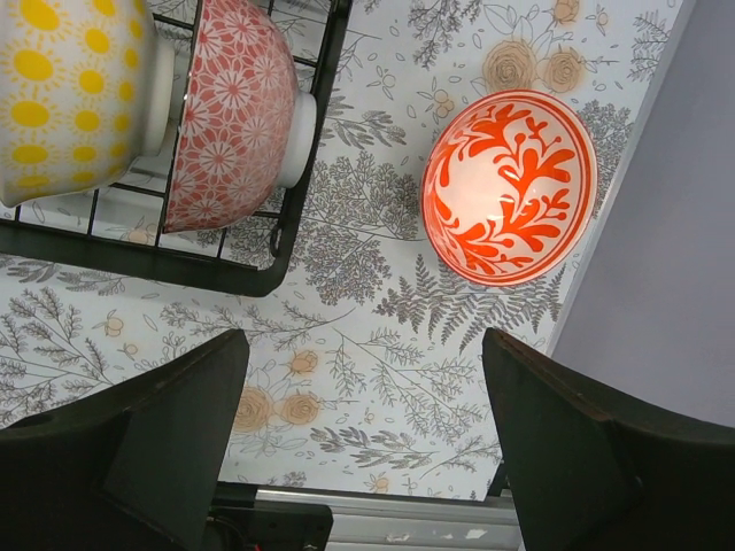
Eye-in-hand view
If I'm looking through this camera, how far away is the surface at (283, 433)?
Answer: 13.6 inches.
Check whether the distance from the camera to the surface at (60, 346) is below 6 inches. Return a boolean.
Answer: False
What's the z-distance of the surface at (531, 451) from the camera?
Answer: 4.1 inches.
Looking at this photo, would you say the surface at (435, 66) is nearer to the camera than the surface at (214, 92)? Return a boolean.
Answer: False
